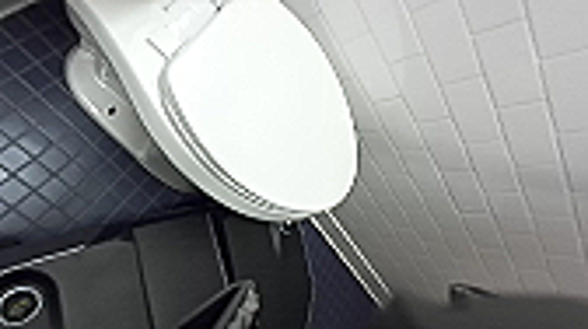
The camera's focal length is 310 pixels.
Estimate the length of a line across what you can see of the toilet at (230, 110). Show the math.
Physical size ≈ 64.5 cm
Opposite edges: (85, 110), (348, 110)
Size in pixels = 348 - 85 = 263 px
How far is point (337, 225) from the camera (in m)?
1.242
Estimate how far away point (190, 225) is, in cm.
69.8
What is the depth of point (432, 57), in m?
0.587
